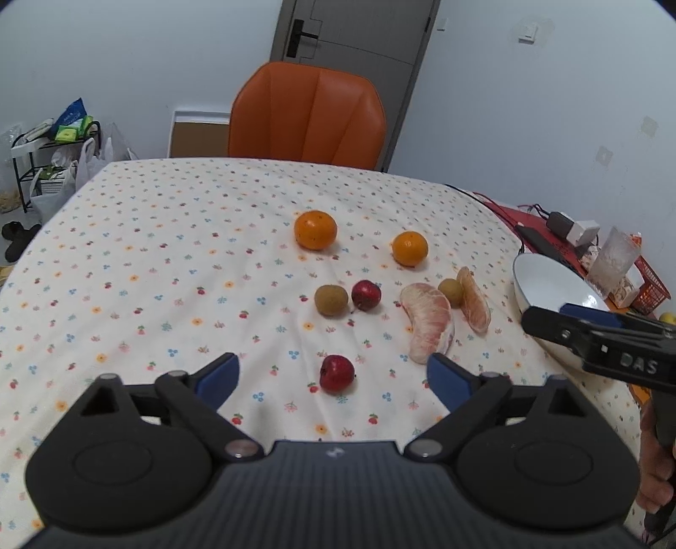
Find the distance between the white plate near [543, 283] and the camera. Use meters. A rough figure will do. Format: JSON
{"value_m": 0.37}
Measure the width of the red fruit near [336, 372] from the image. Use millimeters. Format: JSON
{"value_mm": 23}
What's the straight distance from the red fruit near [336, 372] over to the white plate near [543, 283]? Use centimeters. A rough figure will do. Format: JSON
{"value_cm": 34}
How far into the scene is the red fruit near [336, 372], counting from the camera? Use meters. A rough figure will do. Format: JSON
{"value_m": 0.20}
